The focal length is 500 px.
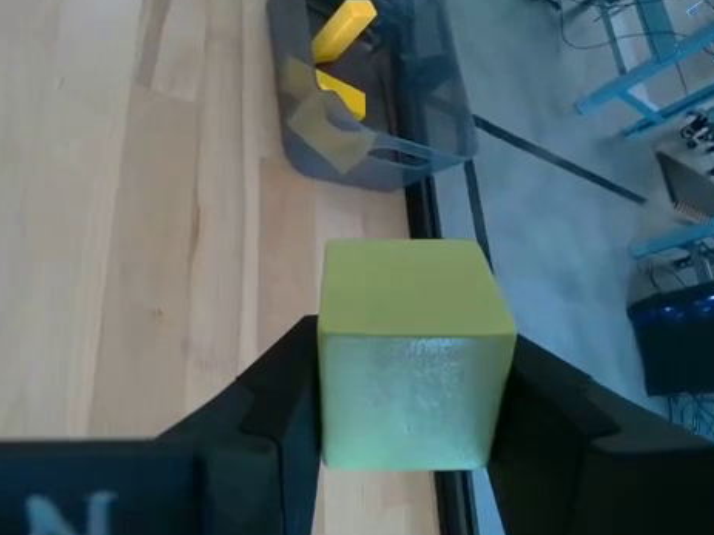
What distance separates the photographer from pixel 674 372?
2.359 meters

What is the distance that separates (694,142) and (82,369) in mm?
4526

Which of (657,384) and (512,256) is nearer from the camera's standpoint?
(512,256)

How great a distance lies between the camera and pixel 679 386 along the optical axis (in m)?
2.327

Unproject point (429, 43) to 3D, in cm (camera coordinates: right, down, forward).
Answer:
(6.8, -21.1, 47.1)

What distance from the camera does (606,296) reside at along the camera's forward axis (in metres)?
2.456

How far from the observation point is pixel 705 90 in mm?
3028

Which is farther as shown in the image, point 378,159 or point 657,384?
point 657,384

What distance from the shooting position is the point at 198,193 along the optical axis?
0.328 m

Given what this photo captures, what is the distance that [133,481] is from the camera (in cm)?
3.4

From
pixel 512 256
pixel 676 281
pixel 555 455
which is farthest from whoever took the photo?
pixel 676 281

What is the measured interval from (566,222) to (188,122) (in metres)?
2.387

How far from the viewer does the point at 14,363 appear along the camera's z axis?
0.771 ft

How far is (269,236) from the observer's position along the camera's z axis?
1.155 feet

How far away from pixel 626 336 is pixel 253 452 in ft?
9.025

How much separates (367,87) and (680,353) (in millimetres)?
2479

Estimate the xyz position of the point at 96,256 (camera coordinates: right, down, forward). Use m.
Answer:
(-0.147, -0.006, 0.275)

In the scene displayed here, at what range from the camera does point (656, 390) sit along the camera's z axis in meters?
2.396

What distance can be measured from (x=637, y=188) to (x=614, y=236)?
633mm

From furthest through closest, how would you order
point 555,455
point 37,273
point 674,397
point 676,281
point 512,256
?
point 676,281 > point 674,397 > point 512,256 > point 37,273 > point 555,455

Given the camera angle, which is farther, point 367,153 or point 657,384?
point 657,384

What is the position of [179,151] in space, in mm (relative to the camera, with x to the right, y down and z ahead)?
(-119, -77, 329)

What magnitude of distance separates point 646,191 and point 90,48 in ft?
11.625
